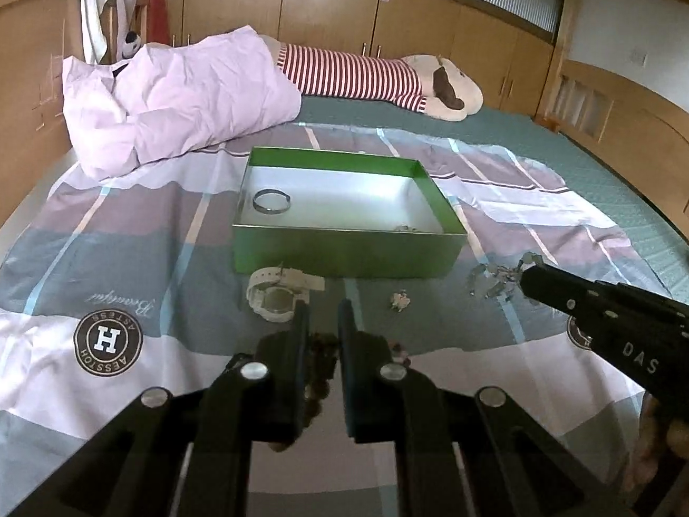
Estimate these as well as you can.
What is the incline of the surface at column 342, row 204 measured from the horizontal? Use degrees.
3

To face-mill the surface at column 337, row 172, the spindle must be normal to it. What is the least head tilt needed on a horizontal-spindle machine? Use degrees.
8

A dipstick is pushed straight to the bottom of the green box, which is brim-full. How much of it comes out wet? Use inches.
2.7

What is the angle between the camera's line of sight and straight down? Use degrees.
48

